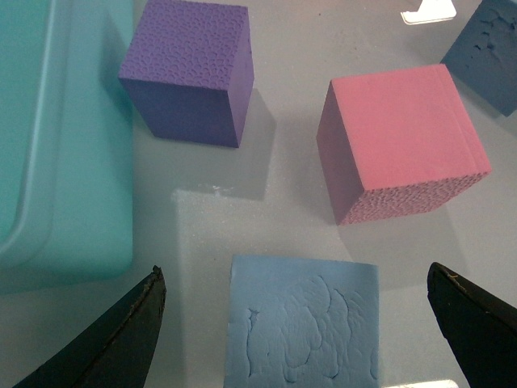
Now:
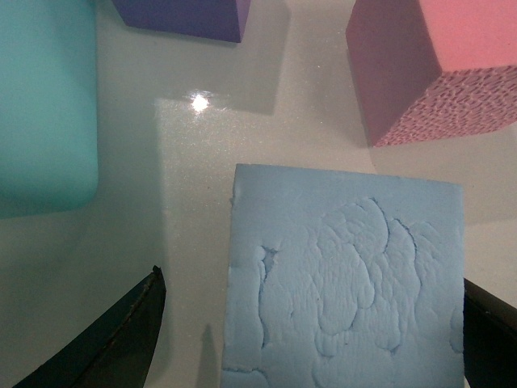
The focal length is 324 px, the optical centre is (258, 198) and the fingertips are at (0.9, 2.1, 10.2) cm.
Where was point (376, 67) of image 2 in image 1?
[334, 171]
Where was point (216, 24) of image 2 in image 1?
[219, 135]
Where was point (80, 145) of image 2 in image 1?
[122, 232]
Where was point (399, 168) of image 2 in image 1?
[359, 240]
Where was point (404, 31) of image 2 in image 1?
[345, 156]
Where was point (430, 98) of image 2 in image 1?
[364, 201]
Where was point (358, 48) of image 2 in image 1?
[324, 153]
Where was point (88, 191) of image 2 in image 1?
[125, 265]
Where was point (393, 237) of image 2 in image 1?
[333, 301]
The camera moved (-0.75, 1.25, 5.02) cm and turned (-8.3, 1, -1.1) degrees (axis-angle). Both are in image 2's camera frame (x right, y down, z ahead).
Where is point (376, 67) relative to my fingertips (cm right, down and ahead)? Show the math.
In image 1: (334, 171)
Lens distortion: small
With the camera's turn undone = (334, 171) rotated by (8.3, -1, 1.1) degrees = (331, 124)
Shift in y = 124 − 67 = 57 px
Pixels from centre = 124 − 198 = -74 px
Depth = (focal length × move down − pixels from centre × move ahead) / shift = (324 × 1.25 − (-74) × 5.02) / 57 = (405 − (-371.48)) / 57 = 776.48 / 57 = 13.6 cm
Right of the camera = (x − centre x) × depth / focal length = (376 − 258) × 13.6 / 324 = 5.0 cm
Down from the camera = (y − centre y) × depth / focal length = (67 − 198) × 13.6 / 324 = -5.5 cm
From the fingertips = (right, down, depth) − fingertips = (5.0, -5.5, 13.6) − (0.9, 2.1, 10.2) = (4.1, -7.6, 3.4) cm
Would closing now pinch that exact spot? no
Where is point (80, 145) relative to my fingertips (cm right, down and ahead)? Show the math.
In image 1: (122, 232)
Lens distortion: small
With the camera's turn undone = (122, 232) rotated by (8.3, -1, 1.1) degrees = (116, 182)
Shift in y = 182 − 145 = 37 px
Pixels from centre = 182 − 198 = -16 px
Depth = (focal length × move down − pixels from centre × move ahead) / shift = (324 × 1.25 − (-16) × 5.02) / 37 = (405 − (-80.32)) / 37 = 485.32 / 37 = 13.1 cm
Right of the camera = (x − centre x) × depth / focal length = (80 − 258) × 13.1 / 324 = -7.2 cm
Down from the camera = (y − centre y) × depth / focal length = (145 − 198) × 13.1 / 324 = -2.1 cm
From the fingertips = (right, down, depth) − fingertips = (-7.2, -2.1, 13.1) − (0.9, 2.1, 10.2) = (-8.1, -4.2, 2.9) cm
Would closing now pinch that exact spot? no
